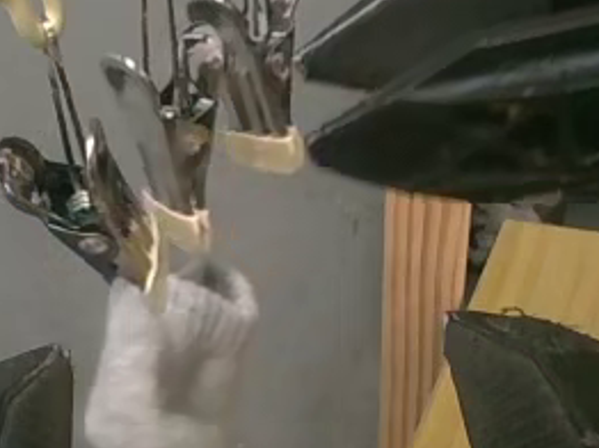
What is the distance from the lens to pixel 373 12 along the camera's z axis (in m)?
0.192

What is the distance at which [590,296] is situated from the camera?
0.507m

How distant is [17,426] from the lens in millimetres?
77

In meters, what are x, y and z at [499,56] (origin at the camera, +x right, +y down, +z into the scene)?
(0.028, -0.023, 0.134)

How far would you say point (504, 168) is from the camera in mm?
138

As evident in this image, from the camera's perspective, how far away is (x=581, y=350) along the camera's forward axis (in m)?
0.088

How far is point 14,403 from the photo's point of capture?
8.0 cm

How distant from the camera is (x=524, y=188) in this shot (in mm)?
139

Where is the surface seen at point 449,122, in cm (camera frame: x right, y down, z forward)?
(2.2, -1.4, 13.5)

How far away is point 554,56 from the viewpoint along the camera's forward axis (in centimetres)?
13.5

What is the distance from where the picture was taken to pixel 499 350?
9.4cm
